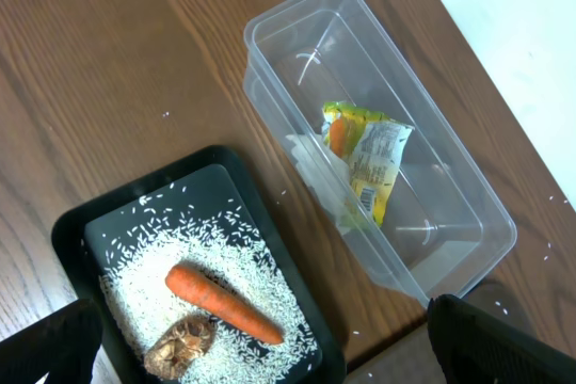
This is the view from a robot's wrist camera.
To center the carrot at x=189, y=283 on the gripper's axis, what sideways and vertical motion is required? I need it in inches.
It's 2.9 inches left and 6.0 inches down in the gripper's frame.
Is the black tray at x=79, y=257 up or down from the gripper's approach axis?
Go down.
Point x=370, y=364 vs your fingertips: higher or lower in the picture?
In the picture, point x=370, y=364 appears lower than the fingertips.
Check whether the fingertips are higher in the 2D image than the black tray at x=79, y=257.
No.
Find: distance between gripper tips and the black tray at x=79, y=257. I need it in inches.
It's 11.8 inches.
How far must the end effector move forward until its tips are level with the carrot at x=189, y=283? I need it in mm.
189 millimetres more.
